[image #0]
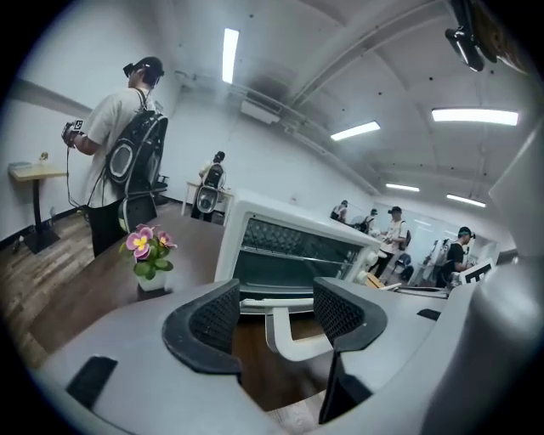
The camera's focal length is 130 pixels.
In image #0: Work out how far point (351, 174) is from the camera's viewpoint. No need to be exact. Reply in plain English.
Looks like 4.3 m.
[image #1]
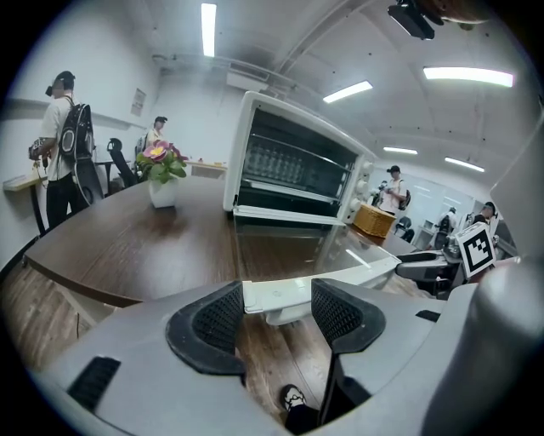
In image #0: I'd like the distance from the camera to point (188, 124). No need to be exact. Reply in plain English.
It's about 2.6 m away.
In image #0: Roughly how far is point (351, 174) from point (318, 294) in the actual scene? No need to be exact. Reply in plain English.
About 5.3 m.
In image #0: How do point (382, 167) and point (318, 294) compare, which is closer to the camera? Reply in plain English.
I'd say point (318, 294).
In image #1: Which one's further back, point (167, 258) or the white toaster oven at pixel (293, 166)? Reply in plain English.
Looks like the white toaster oven at pixel (293, 166).
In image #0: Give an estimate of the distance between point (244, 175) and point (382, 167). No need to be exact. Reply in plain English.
About 5.0 m apart.
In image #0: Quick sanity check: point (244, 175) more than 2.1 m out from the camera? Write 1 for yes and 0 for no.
1
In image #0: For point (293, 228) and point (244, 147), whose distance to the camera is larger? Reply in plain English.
point (244, 147)
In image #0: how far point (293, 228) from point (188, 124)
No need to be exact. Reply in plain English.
Approximately 4.1 m.
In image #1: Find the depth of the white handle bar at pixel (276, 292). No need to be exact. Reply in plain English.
Roughly 0.1 m.
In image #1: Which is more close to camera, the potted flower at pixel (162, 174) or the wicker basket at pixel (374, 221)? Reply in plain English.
The potted flower sits closer.
